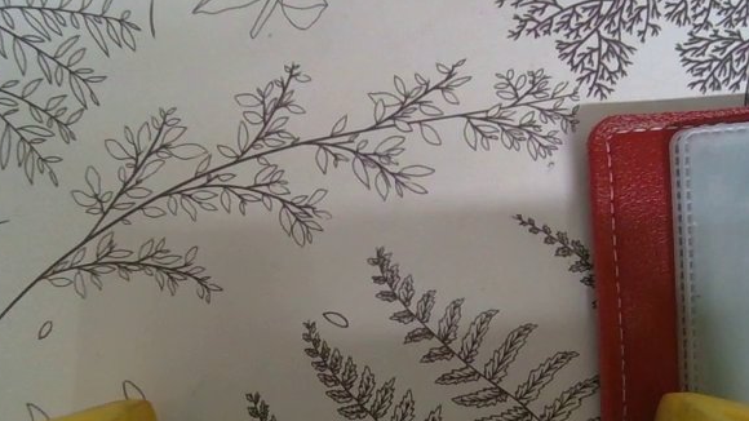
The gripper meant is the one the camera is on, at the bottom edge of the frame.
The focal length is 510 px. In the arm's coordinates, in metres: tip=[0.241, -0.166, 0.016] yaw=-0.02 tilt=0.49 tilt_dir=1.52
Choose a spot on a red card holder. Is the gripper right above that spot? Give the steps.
Red card holder: pixel (630, 177)
Going straight down, the gripper lands at: (407, 411)
Error right in the image ≈ 0.042 m
Error up in the image ≈ 0.045 m
Image right, in the arm's axes = (cos(yaw), sin(yaw)) = (cos(-0.02), sin(-0.02)) = (1.000, -0.020)
Image up, in the arm's axes = (-sin(yaw), cos(yaw)) = (0.020, 1.000)
Move = error right × image right + error up × image up = 0.042 × (1.000, -0.020) + 0.045 × (0.020, 1.000) = (0.043, 0.044) m
Goal = tip + move = (0.241, -0.166) + (0.043, 0.044) = (0.284, -0.122) m
Distance to move = √(0.043² + 0.044²) = 0.062 m
Lined up (within 0.02 m)? 0.062 ≥ 0.02, so no
